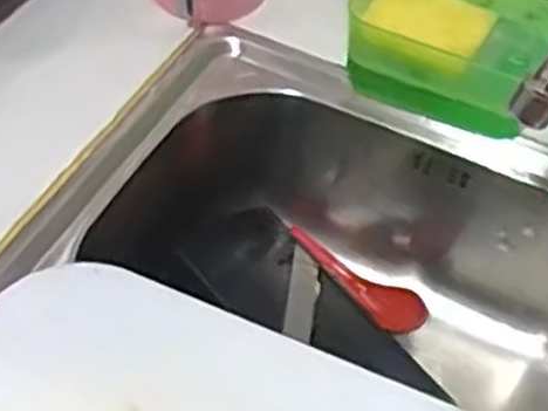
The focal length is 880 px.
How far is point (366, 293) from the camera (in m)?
0.771
